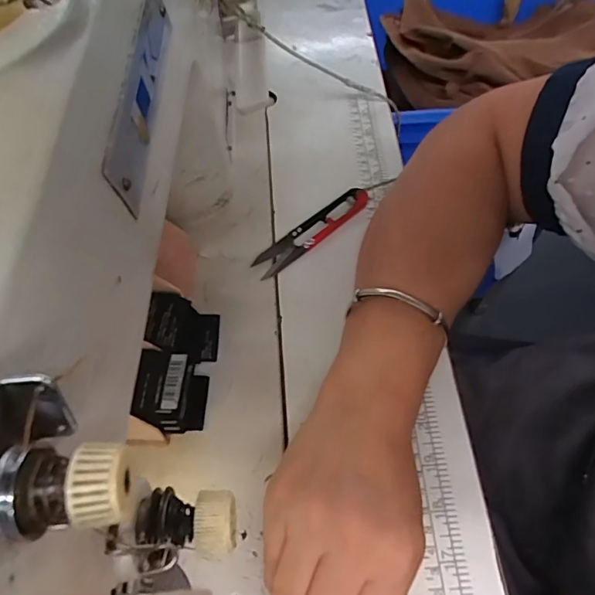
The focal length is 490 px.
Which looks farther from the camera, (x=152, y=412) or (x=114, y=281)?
(x=152, y=412)

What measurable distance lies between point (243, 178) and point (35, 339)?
31.4 cm

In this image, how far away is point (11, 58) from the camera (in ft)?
0.425

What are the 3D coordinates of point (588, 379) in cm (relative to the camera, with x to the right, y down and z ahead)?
(28.2, 8.0, 47.1)

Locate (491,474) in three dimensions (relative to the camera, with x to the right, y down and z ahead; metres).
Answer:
(0.187, 0.171, 0.469)

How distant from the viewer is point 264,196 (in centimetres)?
39.9

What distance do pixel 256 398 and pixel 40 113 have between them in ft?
0.719

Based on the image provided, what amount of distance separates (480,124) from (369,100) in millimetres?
149

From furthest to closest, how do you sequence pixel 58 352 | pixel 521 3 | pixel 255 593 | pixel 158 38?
pixel 521 3 > pixel 255 593 > pixel 158 38 > pixel 58 352

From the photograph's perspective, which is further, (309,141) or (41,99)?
(309,141)

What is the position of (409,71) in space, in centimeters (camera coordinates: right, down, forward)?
(13.8, -28.0, 60.3)

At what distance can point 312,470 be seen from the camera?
0.229 m

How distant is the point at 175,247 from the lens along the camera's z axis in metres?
0.352

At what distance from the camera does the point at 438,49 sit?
586mm

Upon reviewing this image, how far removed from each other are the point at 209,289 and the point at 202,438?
10.6 centimetres

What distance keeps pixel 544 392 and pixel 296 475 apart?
347mm

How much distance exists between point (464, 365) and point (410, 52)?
0.394m

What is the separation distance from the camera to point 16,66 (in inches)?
5.11

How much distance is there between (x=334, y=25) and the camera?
52.4 centimetres

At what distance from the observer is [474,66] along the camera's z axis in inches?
22.58

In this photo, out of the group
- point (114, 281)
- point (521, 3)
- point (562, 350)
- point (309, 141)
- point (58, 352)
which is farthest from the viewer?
point (521, 3)

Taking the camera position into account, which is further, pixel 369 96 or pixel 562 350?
pixel 562 350

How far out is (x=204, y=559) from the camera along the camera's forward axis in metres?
0.269
